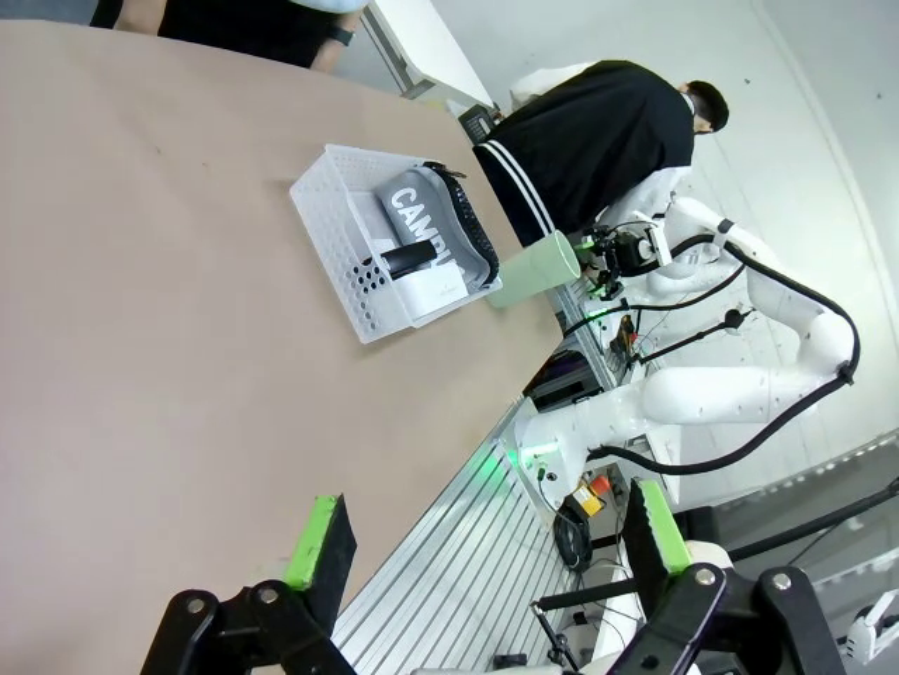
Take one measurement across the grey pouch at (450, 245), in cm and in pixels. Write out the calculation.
True size ≈ 18.7 cm
Opposite edges: (411, 169), (474, 291)
Size in the image = √((474 − 411)² + (291 − 169)²) = 137 px
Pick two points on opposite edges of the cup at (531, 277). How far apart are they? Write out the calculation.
True size ≈ 7.4 cm
Opposite edges: (521, 251), (538, 293)
Size in the image = √((538 − 521)² + (293 − 251)²) = 45 px
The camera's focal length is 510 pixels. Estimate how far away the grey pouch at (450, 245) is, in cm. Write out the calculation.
Depth = focal length × true size ÷ size in the image = 510 × 18.7 ÷ 137 = 69.6 cm
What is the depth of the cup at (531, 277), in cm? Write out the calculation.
Depth = focal length × true size ÷ size in the image = 510 × 7.4 ÷ 45 = 83.9 cm
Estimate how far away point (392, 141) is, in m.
0.81
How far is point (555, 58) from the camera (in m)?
2.66
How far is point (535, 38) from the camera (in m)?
2.65
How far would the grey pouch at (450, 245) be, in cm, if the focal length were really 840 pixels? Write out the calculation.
Depth = focal length × true size ÷ size in the image = 840 × 18.7 ÷ 137 = 114.7 cm
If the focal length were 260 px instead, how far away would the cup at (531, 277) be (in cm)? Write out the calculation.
Depth = focal length × true size ÷ size in the image = 260 × 7.4 ÷ 45 = 42.8 cm
